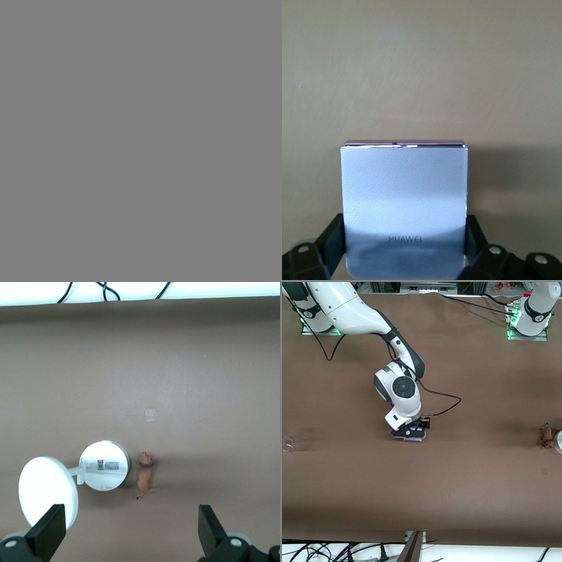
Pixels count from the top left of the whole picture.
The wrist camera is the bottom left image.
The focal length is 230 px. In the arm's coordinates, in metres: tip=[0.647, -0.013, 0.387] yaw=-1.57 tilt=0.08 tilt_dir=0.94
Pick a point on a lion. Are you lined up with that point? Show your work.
Lion: pixel (146, 477)
Spot straight below the gripper: (153, 443)
Offset right in the image: about -0.017 m
Offset up in the image: about -0.072 m
Image right, in the arm's axes = (cos(yaw), sin(yaw)) = (cos(-1.57), sin(-1.57)) = (0.001, -1.000)
Image up, in the arm's axes = (-sin(yaw), cos(yaw)) = (1.000, 0.001)
Move = offset right * image right + offset up * image up = -0.017 * (0.001, -1.000) + (-0.072) * (1.000, 0.001) = (-0.072, 0.017) m
Target = tip + move = (0.647, -0.013) + (-0.072, 0.017) = (0.575, 0.004) m
Distance to move = sqrt((-0.072)^2 + 0.017^2) = 0.074 m
Lined up (within 0.02 m)? 0.074 >= 0.02, so no
